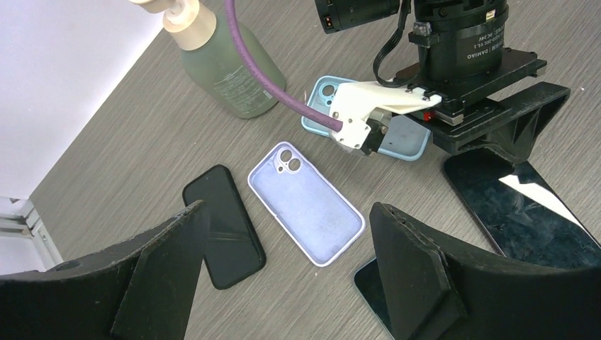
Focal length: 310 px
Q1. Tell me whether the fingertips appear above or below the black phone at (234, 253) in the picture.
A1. Above

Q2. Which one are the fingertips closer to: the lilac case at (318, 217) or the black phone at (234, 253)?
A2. lilac case

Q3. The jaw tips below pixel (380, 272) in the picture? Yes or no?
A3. No

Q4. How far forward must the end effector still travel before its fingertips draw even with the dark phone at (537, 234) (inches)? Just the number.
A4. 2.0

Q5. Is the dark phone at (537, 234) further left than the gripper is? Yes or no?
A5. No

